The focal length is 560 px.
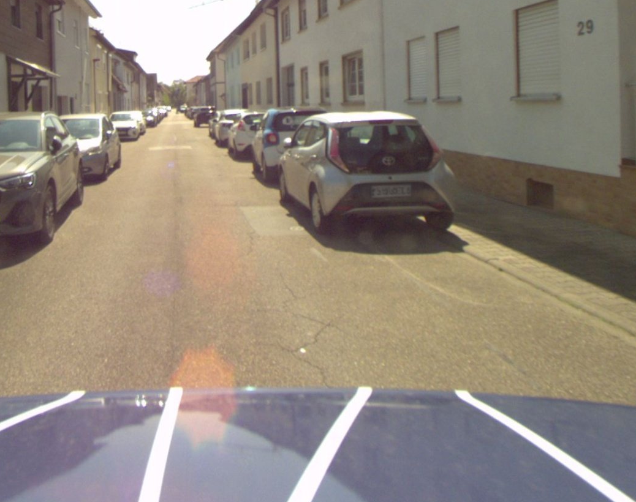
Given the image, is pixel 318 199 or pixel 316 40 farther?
pixel 316 40

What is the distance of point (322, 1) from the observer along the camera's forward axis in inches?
701

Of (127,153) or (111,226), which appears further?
(127,153)

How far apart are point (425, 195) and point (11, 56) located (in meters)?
12.7

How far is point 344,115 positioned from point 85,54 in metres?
16.8

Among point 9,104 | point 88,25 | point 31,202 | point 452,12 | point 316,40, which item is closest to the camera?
point 31,202

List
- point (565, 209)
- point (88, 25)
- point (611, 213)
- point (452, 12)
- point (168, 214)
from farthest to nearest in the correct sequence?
1. point (88, 25)
2. point (452, 12)
3. point (168, 214)
4. point (565, 209)
5. point (611, 213)

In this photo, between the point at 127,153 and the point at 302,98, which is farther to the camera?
the point at 302,98

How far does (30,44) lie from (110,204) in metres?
9.88

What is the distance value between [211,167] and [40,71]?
6008 millimetres

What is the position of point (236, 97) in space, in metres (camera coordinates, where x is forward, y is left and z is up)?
(42.12, 6.20, 11.63)

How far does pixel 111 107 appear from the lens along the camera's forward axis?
118ft

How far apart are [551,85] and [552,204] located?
5.29ft

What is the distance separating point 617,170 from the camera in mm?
7090

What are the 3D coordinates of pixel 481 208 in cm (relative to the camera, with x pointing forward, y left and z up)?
(970, -242, 74)

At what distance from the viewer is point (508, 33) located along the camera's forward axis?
8458 millimetres

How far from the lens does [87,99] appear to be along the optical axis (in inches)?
1043

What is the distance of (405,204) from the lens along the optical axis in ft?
22.4

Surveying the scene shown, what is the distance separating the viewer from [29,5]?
15.2m

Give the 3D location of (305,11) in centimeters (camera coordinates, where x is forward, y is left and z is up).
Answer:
(2005, 37, 877)

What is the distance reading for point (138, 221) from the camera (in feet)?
26.5

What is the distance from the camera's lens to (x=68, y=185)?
7702 millimetres

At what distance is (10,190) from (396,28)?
9391 mm
